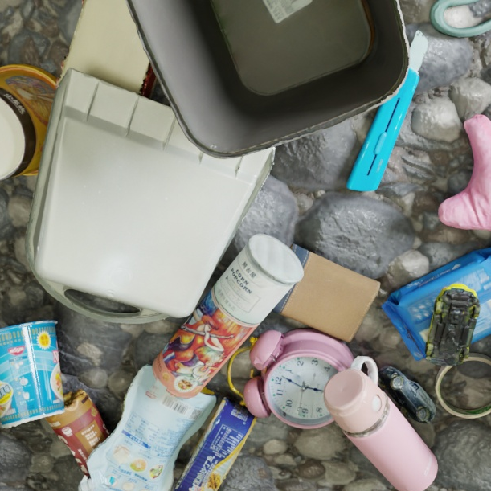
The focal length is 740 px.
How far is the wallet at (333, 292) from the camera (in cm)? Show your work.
Opposite edges: (291, 247), (379, 286)
True size parallel to the image plane ≈ 11.2 cm
Size in the image = √((379 − 291)² + (286 − 247)²) = 96 px
Distance = focal length × true size ÷ size in the image = 740 × 11.2 ÷ 96 = 86.3 cm
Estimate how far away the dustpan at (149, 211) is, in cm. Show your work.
Opposite edges: (57, 89), (268, 174)
True size parallel to the image plane ≈ 25.0 cm
Size in the image = √((268 − 57)² + (174 − 89)²) = 227 px
Distance = focal length × true size ÷ size in the image = 740 × 25.0 ÷ 227 = 81.5 cm
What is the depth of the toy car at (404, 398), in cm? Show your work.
Opposite edges: (380, 368), (431, 421)
True size parallel to the image plane ≈ 8.9 cm
Size in the image = √((431 − 380)² + (421 − 368)²) = 74 px
Distance = focal length × true size ÷ size in the image = 740 × 8.9 ÷ 74 = 89.0 cm
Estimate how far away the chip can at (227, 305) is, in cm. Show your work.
Opposite edges: (287, 245), (163, 385)
True size parallel to the image plane ≈ 21.3 cm
Size in the image = √((287 − 163)² + (385 − 245)²) = 187 px
Distance = focal length × true size ÷ size in the image = 740 × 21.3 ÷ 187 = 84.3 cm
